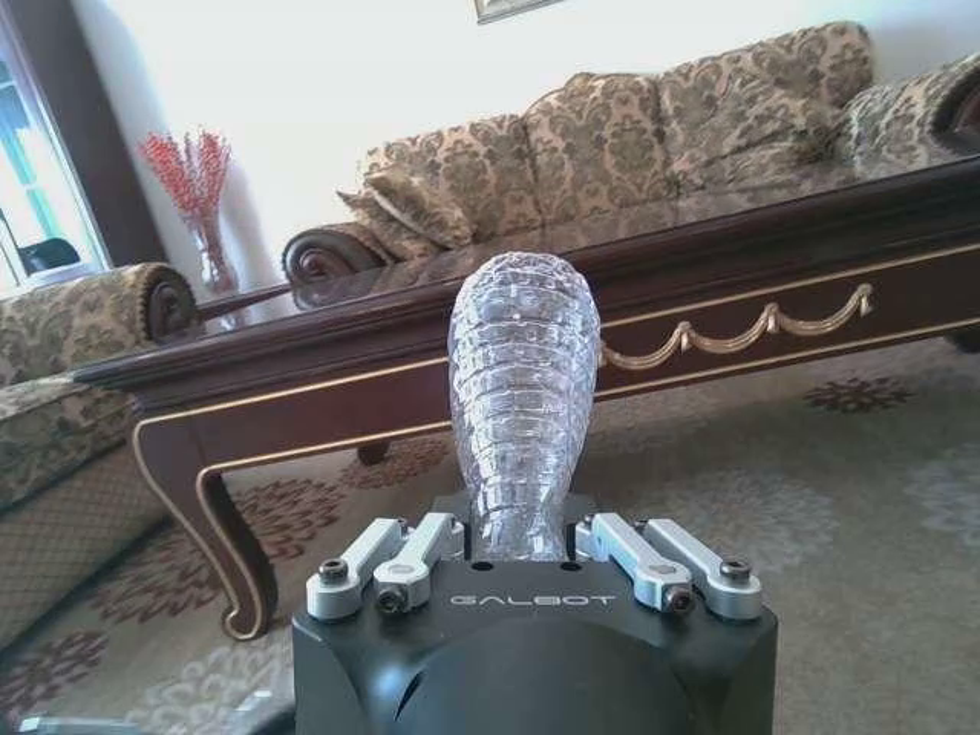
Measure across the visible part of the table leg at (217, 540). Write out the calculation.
Real size ≈ 39.4 cm
Edges: (154, 420), (265, 630)
Size in the image = √((265 - 154)² + (630 - 420)²) = 238 px
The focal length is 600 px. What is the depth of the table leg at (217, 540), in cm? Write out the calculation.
Distance = focal length × real size / size in the image = 600 × 39.4 / 238 = 99.3 cm
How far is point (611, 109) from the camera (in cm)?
234.3
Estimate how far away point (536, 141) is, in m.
2.416
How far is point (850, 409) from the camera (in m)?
1.268
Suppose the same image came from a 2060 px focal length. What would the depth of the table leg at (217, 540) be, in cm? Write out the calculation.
Distance = focal length × real size / size in the image = 2060 × 39.4 / 238 = 341.0 cm
